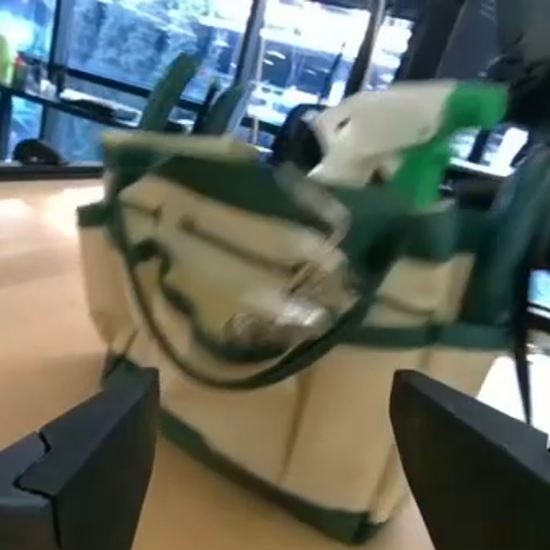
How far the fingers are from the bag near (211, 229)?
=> Measured at the fingertips, my distance to the bag near (211, 229) is 0.119 metres.
